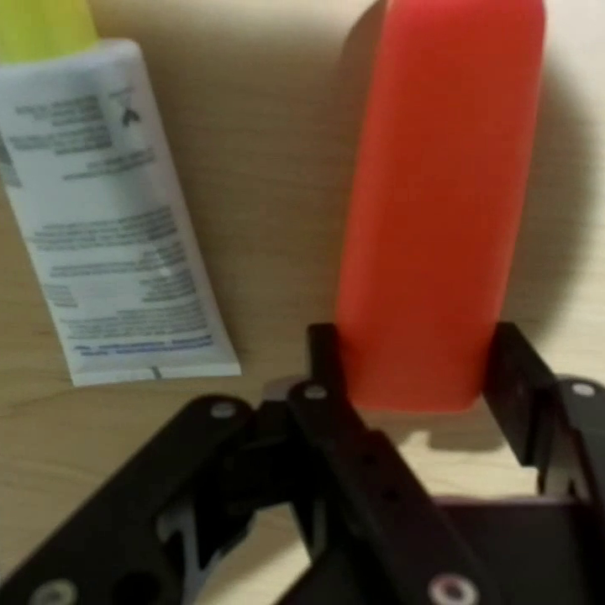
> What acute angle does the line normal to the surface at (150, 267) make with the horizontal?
~72°
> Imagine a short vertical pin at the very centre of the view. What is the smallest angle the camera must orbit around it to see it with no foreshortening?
~63°
